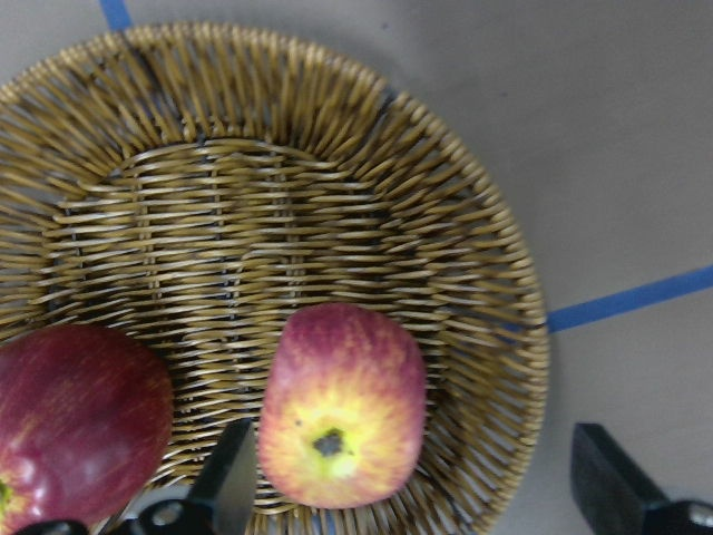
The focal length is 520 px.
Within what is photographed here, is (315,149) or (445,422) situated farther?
(445,422)

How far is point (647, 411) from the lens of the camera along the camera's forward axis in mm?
253

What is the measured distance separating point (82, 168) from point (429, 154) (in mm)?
142

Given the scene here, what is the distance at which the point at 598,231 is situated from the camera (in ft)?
0.758

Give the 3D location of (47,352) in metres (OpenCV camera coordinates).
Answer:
(-0.123, 0.033, 0.200)

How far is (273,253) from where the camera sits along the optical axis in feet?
0.764

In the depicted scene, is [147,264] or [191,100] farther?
[147,264]

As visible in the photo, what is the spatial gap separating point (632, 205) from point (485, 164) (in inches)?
2.65

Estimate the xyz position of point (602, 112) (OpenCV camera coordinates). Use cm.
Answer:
(9.9, -6.5, 21.8)

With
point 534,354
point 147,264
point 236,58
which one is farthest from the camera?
point 147,264

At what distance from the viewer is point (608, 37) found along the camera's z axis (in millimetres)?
211

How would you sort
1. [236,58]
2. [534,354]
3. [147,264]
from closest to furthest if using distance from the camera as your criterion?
1. [236,58]
2. [534,354]
3. [147,264]

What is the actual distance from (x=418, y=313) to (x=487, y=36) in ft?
0.395

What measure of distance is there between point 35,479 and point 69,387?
32mm

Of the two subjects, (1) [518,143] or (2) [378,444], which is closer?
(2) [378,444]

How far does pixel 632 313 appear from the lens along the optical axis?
0.241 meters

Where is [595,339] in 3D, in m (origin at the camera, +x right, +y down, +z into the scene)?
(0.108, 0.034, 0.244)

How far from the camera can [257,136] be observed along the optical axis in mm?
215

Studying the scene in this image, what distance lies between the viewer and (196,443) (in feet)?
0.825

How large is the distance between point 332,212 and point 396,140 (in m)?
0.046

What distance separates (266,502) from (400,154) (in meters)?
0.182

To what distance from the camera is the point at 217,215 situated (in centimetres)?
22.7

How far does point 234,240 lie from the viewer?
23.1cm
